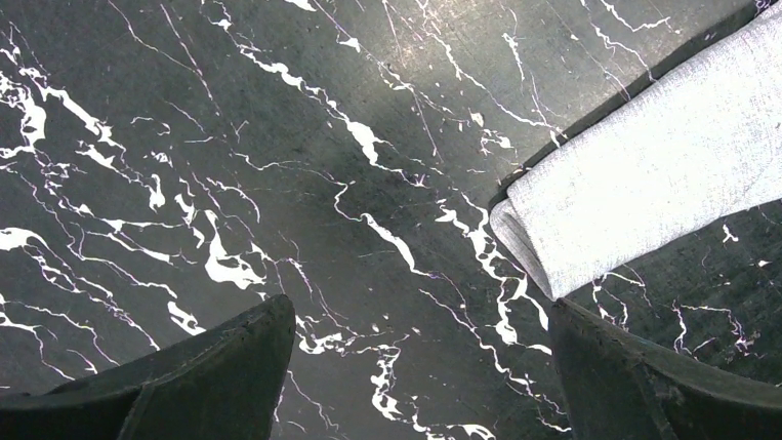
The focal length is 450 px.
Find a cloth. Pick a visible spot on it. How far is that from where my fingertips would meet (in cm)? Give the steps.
Where the fingertips would meet: pixel (419, 303), depth ≈ 14.9 cm
Cloth: pixel (740, 132), depth ≈ 23.0 cm
Forward = object depth − fingertip depth = 23.0 − 14.9 = 8.1 cm
Right of the fingertips ≈ 16.7 cm
Down from the fingertips ≈ -7.9 cm
Straight-line distance = √(forward² + right² + down²) = √(8.1² + 16.7² + (-7.9)²) = 20.2 cm
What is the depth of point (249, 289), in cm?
29.9
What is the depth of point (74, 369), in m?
0.318
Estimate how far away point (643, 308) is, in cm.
30.8
